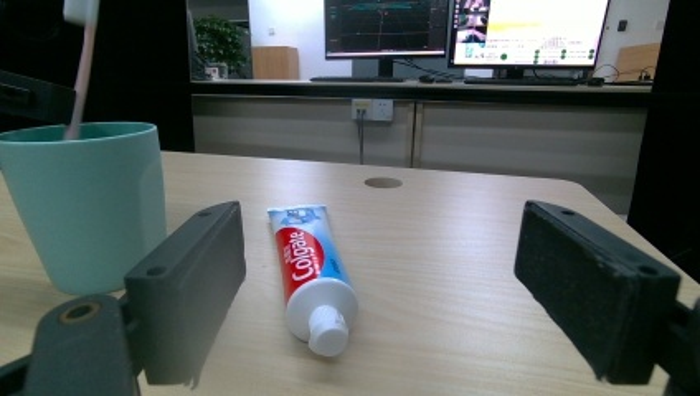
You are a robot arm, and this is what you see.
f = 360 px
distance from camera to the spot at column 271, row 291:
0.24 meters
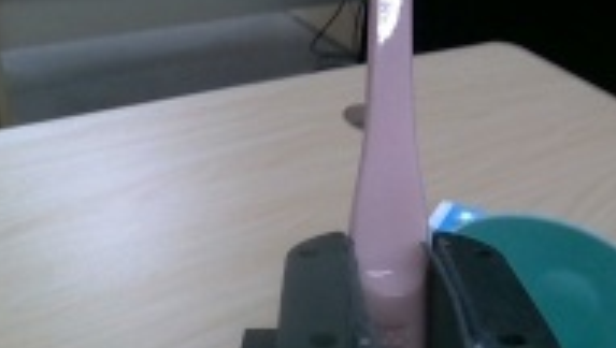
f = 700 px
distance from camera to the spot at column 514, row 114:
0.60 meters
